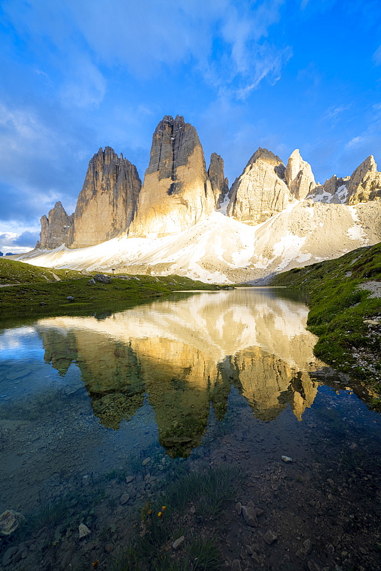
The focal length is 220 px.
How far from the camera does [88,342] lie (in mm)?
19719

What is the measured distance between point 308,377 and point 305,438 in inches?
193

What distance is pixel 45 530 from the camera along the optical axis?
15.4 feet

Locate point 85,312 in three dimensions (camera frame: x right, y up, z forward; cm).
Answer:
(-1873, -485, 3962)

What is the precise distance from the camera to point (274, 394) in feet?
32.7

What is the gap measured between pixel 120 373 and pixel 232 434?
8.02 metres

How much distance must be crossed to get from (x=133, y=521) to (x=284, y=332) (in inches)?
769

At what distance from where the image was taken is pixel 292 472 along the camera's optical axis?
229 inches

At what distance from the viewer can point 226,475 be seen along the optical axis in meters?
5.90

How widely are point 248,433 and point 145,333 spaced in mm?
16767

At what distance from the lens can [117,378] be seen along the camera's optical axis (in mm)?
12414

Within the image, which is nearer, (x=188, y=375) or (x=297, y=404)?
(x=297, y=404)

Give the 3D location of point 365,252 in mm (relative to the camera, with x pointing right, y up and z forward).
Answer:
(62515, 11932, 79188)

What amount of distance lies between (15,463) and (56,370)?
7879 mm

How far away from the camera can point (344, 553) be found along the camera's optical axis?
13.0ft

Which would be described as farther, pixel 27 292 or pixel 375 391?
pixel 27 292

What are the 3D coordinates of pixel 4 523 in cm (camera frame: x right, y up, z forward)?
(-403, -516, 481)

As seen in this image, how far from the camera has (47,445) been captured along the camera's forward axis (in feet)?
24.2

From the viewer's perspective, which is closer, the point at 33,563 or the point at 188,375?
the point at 33,563

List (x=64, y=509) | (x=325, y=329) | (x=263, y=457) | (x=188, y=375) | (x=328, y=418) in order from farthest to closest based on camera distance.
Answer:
(x=325, y=329) > (x=188, y=375) > (x=328, y=418) > (x=263, y=457) > (x=64, y=509)

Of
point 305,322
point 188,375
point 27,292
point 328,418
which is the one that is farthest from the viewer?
point 27,292

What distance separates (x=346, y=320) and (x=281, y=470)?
1370 centimetres

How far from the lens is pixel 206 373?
501 inches
